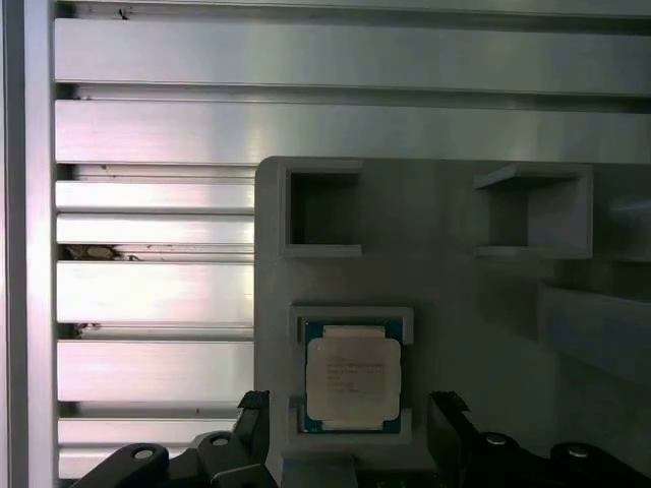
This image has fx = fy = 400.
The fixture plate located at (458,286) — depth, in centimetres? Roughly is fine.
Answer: Looks like 20 cm.
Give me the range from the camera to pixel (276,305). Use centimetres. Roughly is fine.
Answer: Pixel (276,305) sits about 20 cm away.
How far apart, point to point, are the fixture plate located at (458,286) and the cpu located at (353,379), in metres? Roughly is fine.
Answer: Roughly 0.07 m in a straight line.
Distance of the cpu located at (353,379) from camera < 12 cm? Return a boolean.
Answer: false
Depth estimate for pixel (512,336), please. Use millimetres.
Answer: Depth: 200 mm.
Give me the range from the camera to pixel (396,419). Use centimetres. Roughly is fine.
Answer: The camera is 19 cm from pixel (396,419).
